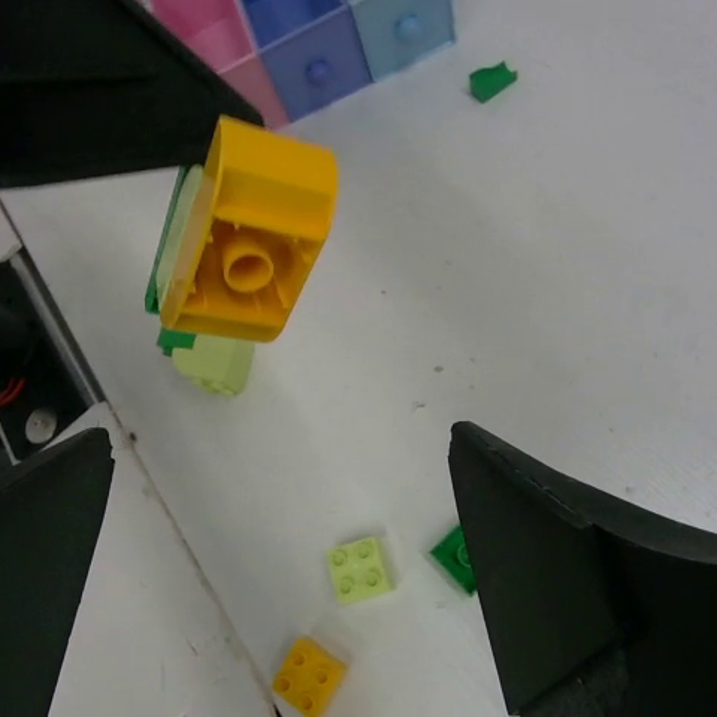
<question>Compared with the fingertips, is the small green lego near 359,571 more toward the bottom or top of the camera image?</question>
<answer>bottom</answer>
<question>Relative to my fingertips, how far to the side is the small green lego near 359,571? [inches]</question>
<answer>1.6 right</answer>
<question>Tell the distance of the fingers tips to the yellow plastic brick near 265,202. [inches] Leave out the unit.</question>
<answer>2.3</answer>
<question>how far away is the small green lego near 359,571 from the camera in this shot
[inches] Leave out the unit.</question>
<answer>13.4</answer>
